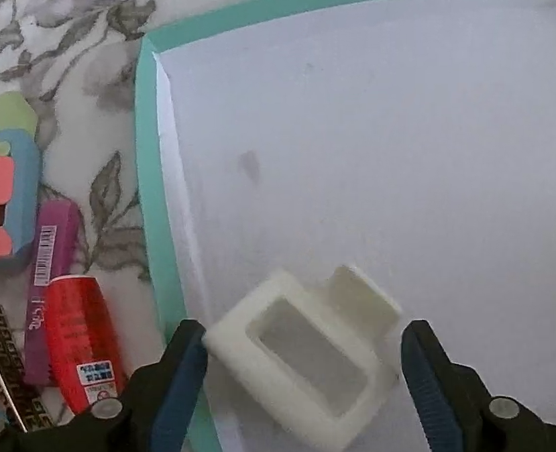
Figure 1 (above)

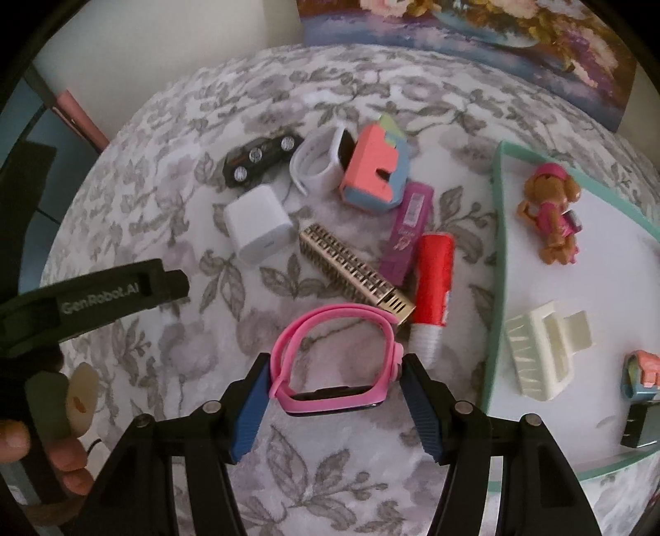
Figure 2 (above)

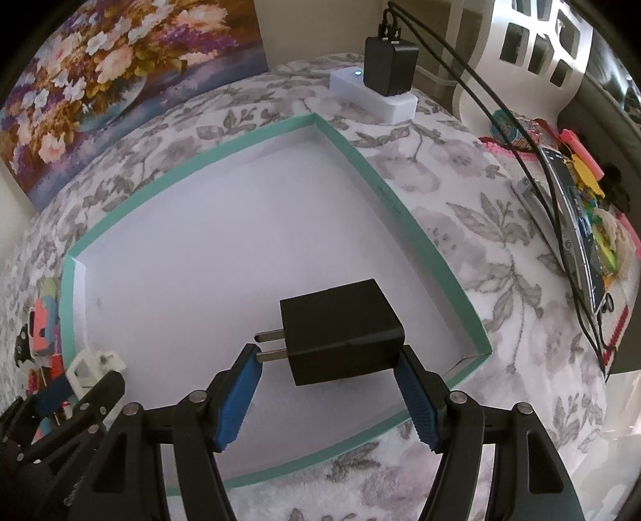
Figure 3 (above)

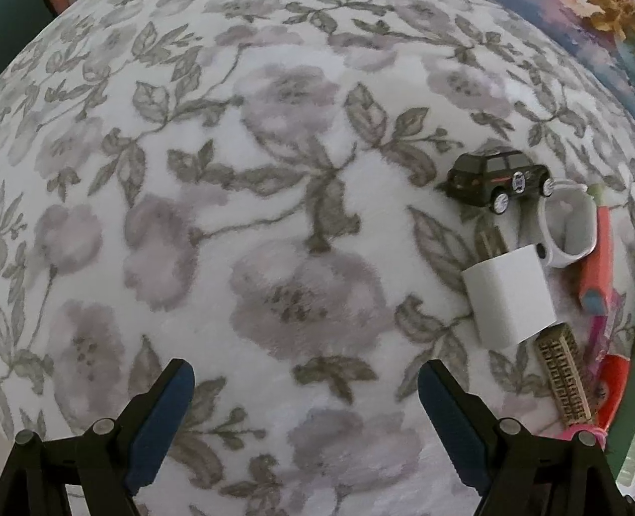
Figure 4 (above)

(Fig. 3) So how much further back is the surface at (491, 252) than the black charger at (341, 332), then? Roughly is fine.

6 centimetres

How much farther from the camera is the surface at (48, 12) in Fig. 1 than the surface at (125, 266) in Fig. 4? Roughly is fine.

8 centimetres

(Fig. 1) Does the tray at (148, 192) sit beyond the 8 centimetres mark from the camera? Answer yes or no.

Yes

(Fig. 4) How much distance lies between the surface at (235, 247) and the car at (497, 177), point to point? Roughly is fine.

13 centimetres

